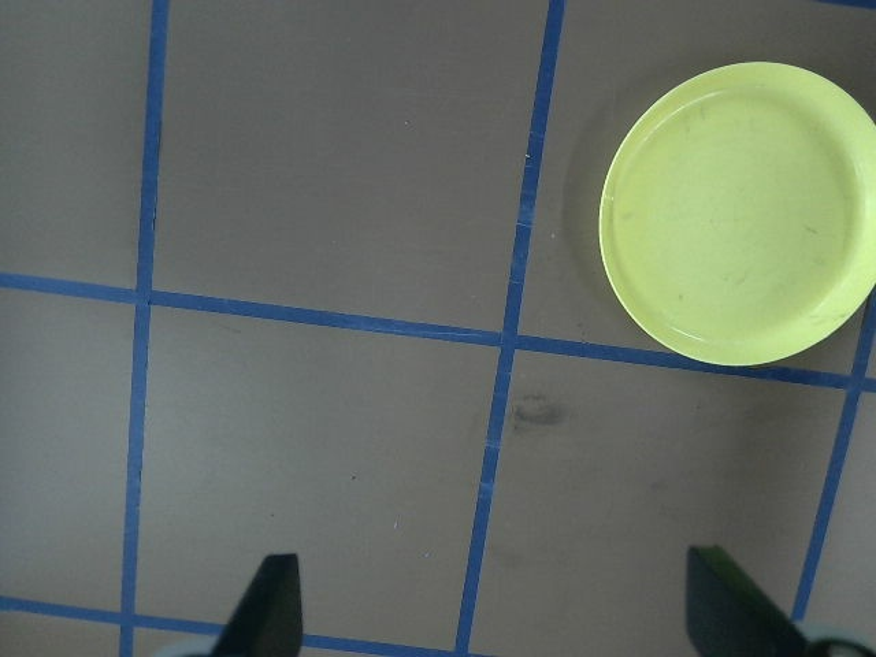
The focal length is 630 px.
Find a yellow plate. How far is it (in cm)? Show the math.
Location: (739, 211)
Endpoints: (737, 63), (737, 366)
Apparent size = 366 - 63 = 303 px
Physical size ≈ 18.6 cm
Distance = focal length * physical size / apparent size = 630 * 18.6 / 303 = 38.7 cm
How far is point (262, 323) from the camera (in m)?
0.421
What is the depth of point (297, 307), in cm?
41.9
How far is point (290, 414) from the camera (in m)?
0.432
